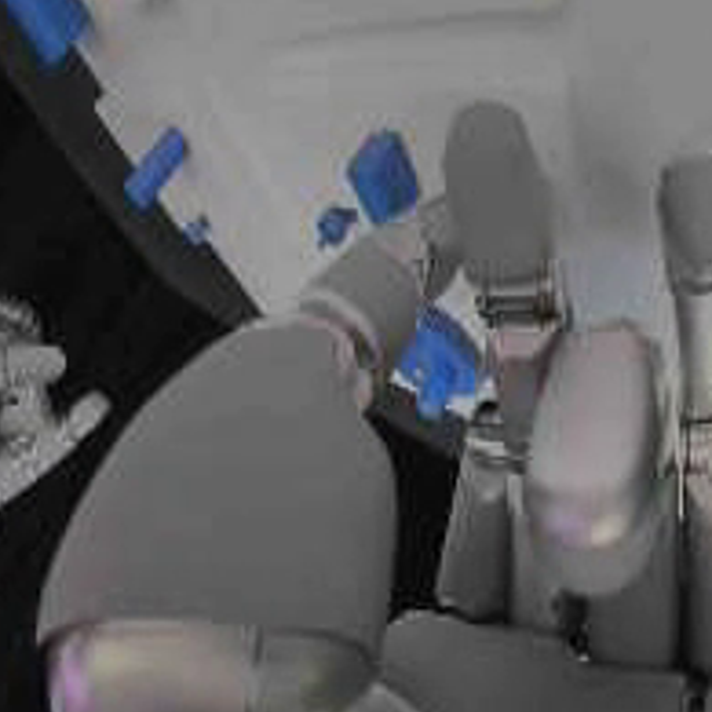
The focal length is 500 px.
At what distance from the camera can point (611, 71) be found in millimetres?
98

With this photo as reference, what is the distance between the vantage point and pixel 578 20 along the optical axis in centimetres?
9.5

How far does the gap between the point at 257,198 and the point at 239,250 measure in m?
0.085

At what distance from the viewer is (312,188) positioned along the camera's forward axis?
222mm

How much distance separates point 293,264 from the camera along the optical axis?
0.993 feet

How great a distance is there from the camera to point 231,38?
17.4 cm

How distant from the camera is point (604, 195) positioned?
0.125 m

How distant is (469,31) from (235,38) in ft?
0.332

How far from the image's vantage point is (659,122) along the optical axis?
0.325 feet

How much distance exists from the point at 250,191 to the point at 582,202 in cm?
18.6

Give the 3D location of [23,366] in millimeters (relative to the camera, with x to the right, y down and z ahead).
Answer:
(-182, 6, 240)

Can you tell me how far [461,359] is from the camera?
0.230 meters

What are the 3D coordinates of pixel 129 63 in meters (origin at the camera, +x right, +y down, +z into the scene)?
(-0.130, -0.128, 0.246)

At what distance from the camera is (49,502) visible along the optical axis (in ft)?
4.091

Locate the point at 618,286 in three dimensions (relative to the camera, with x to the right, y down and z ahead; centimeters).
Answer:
(8.5, -1.8, 14.5)

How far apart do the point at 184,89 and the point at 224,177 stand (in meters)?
0.052
